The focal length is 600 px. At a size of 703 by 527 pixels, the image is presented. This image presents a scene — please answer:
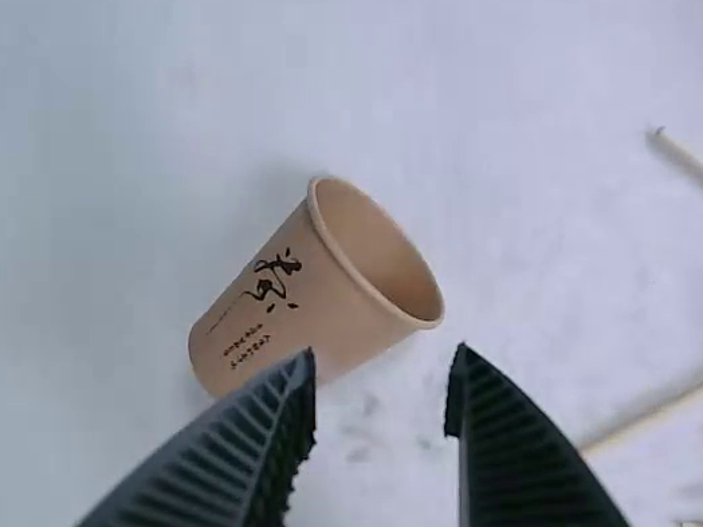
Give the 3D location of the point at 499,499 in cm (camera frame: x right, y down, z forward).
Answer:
(2.2, 3.5, 8.9)

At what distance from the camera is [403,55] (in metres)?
0.268

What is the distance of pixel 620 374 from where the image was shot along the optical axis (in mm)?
246

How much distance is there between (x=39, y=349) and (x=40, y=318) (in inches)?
0.64

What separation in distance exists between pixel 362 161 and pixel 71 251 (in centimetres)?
16.0

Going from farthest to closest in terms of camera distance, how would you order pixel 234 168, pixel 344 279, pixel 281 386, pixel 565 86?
pixel 234 168 → pixel 565 86 → pixel 344 279 → pixel 281 386

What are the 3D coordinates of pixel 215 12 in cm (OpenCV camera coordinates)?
(-6.5, -12.0, 29.1)

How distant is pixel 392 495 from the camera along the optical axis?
0.272 m

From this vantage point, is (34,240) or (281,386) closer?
(281,386)

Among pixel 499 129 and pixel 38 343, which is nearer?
pixel 499 129

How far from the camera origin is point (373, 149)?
0.891 feet

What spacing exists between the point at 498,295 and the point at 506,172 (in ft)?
0.172

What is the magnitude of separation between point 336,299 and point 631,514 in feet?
0.500

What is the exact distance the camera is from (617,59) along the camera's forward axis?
9.62 inches

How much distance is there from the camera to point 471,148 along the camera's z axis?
0.854ft

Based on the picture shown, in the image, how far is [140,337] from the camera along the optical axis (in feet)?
0.999

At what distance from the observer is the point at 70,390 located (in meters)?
0.316

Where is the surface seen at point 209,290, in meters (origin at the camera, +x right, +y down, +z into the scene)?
(-0.069, 0.013, 0.294)

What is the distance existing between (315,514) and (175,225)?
0.501 ft

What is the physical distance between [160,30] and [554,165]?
19.9 centimetres

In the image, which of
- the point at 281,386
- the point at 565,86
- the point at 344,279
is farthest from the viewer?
the point at 565,86

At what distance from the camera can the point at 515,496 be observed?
8.9cm

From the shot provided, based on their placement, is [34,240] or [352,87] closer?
[352,87]
